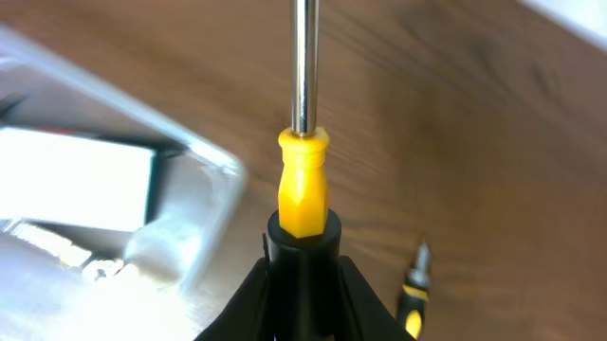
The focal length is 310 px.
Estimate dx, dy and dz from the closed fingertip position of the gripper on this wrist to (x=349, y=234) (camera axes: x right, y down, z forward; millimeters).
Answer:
(53, 36, 237)

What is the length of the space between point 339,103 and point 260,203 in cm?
13.8

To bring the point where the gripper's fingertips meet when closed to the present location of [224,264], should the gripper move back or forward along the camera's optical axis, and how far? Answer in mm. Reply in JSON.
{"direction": "forward", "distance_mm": 224}

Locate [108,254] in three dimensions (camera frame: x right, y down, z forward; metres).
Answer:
(-0.194, 0.086, 0.308)

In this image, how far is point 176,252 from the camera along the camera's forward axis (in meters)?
0.315

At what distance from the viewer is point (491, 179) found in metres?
0.350

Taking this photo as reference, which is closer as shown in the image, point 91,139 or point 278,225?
point 278,225

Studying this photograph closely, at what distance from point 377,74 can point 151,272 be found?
32.1 cm

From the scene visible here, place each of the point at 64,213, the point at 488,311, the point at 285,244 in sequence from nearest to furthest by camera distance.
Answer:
1. the point at 285,244
2. the point at 64,213
3. the point at 488,311

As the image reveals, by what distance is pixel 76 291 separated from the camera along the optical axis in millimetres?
303

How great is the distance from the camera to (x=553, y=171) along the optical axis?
358 mm

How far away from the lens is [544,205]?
355mm

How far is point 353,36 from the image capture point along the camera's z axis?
0.345 meters

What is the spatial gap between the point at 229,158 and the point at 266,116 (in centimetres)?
6.0

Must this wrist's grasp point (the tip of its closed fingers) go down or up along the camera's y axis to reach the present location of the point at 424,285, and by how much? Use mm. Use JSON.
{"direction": "down", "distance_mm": 85}

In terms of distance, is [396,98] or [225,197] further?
[396,98]

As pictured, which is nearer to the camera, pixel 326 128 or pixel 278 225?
pixel 278 225

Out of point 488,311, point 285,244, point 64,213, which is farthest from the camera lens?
point 488,311

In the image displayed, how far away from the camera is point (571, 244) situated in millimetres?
355

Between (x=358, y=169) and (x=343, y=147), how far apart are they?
2.9 cm

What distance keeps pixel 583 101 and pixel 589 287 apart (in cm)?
21.8

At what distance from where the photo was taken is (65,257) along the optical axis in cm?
30.4

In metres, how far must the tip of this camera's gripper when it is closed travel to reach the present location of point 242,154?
0.245

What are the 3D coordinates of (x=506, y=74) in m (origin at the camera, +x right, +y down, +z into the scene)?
(0.243, -0.112, 0.359)

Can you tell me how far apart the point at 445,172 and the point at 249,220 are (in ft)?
0.732

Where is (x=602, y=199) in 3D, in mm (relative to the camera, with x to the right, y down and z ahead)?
(357, 36, 361)

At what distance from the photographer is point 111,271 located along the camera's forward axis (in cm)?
30.8
